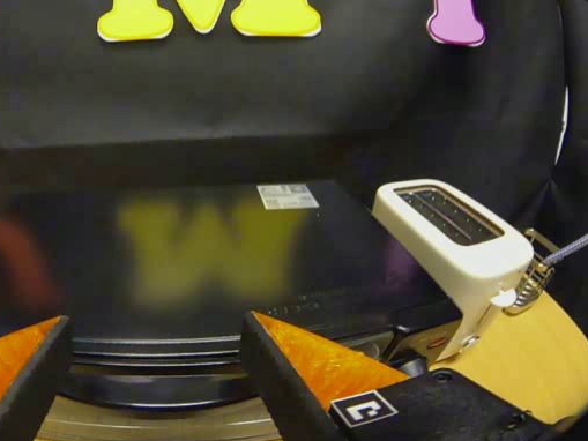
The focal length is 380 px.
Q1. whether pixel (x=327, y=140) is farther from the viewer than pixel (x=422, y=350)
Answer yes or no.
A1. yes

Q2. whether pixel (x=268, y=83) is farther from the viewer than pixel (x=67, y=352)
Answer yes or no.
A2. yes

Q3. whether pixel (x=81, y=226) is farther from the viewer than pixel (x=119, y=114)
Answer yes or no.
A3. no

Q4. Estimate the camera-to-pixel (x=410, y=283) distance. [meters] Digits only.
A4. 0.211

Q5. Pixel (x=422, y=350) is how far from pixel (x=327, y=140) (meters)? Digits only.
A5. 0.429

